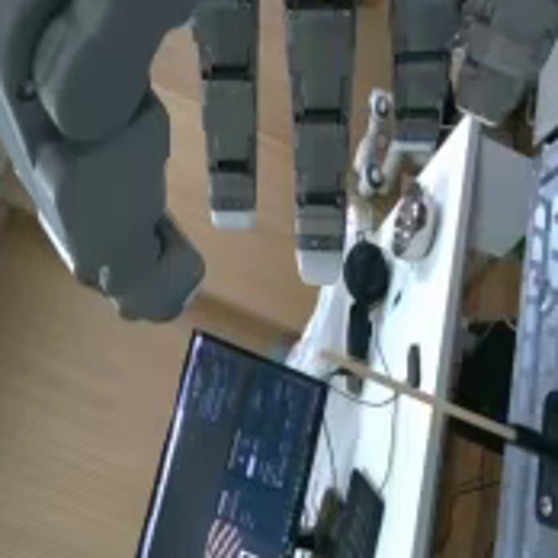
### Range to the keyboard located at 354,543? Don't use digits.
Eighty centimetres

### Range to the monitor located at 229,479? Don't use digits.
Ninety-eight centimetres

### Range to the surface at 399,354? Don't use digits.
Eighty-five centimetres

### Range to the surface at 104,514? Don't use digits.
Two hundred fifty-two centimetres

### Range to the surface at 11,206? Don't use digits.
Two hundred seventy-one centimetres

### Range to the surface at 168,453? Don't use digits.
One hundred centimetres

